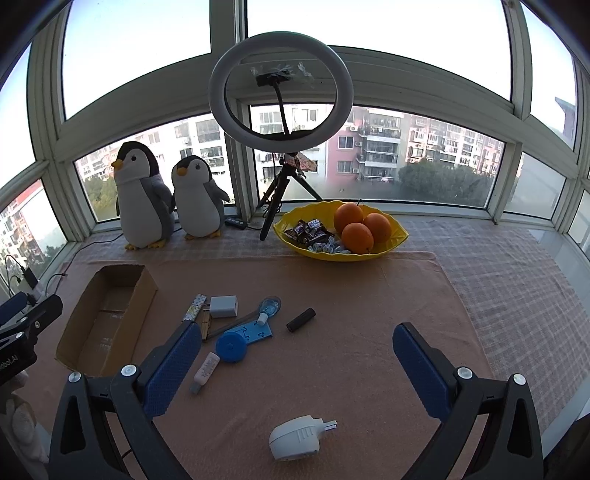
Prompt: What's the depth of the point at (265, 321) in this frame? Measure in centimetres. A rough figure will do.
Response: about 36 centimetres

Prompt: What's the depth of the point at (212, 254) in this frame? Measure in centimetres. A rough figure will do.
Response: about 52 centimetres

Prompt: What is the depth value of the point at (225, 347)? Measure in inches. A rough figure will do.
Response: about 13 inches

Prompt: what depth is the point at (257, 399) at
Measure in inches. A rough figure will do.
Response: about 11 inches

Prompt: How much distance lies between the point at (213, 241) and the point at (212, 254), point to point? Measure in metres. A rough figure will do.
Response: about 0.05 metres

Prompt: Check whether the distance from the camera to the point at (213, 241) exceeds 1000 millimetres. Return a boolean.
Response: false

